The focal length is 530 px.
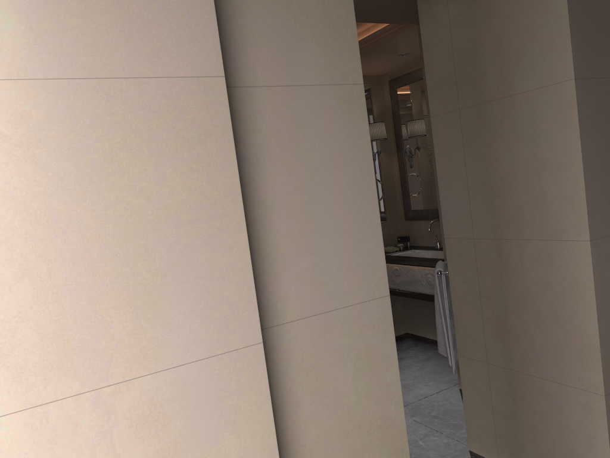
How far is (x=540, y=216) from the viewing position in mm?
2260

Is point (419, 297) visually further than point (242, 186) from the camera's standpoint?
Yes

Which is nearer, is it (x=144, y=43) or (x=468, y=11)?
(x=144, y=43)

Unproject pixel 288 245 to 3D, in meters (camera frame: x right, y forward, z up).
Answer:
(-0.04, 1.43, -0.04)

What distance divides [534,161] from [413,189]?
8.59ft

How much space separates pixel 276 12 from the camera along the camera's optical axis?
142 cm

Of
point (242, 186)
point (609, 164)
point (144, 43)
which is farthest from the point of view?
point (609, 164)

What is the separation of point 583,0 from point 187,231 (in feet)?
6.05

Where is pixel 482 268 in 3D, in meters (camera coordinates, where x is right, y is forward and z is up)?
(0.87, 2.58, -0.19)

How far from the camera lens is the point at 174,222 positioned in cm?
117

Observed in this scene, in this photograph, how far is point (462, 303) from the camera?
2.74 metres

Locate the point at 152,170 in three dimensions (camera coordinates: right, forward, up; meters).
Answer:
(-0.33, 1.14, 0.13)

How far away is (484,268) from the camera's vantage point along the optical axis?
8.46 feet

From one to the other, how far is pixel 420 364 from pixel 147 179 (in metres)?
3.58

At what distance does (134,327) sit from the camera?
1126mm

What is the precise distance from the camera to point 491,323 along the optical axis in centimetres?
259

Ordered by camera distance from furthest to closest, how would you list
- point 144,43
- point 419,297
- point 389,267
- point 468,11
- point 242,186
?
point 389,267 > point 419,297 > point 468,11 > point 242,186 > point 144,43

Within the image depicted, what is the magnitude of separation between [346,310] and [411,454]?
1761 millimetres

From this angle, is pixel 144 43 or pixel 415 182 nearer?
pixel 144 43

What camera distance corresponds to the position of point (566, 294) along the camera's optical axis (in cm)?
221

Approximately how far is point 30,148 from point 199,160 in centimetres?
34

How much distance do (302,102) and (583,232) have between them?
1337mm

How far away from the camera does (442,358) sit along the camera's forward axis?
4.32 meters
